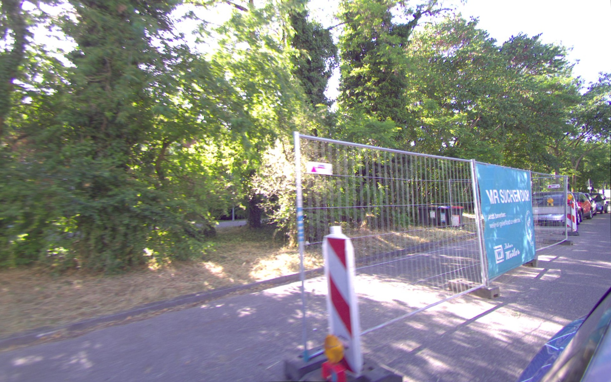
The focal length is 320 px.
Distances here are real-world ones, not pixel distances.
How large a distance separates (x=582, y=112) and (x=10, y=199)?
3407cm

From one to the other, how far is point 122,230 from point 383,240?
677cm

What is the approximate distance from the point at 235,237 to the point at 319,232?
2916 mm

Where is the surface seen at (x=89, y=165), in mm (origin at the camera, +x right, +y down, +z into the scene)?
(-3421, -334, 5100)

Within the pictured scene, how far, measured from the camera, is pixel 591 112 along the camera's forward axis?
23448 mm

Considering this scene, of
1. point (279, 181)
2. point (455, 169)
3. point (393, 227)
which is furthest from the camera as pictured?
point (455, 169)

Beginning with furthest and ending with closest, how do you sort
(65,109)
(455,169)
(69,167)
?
(455,169)
(65,109)
(69,167)

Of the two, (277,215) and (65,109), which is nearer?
(65,109)

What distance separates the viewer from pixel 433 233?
10.8m

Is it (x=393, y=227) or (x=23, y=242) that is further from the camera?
(x=393, y=227)

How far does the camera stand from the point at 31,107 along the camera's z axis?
6888 mm

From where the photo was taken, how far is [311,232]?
8.31m

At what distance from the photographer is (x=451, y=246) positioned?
927 cm

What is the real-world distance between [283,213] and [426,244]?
4.48m

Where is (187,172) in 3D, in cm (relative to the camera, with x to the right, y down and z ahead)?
(-227, -28, 627)

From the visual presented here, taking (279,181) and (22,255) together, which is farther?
(279,181)

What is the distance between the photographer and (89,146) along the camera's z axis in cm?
570

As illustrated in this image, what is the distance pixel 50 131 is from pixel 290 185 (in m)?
5.08

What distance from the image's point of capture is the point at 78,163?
16.9ft

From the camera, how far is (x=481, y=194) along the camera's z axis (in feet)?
16.0

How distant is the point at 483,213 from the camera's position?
4812 millimetres

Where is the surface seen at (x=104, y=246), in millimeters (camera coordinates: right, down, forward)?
(-3545, 1028, 5699)

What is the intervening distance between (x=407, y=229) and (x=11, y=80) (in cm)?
1147
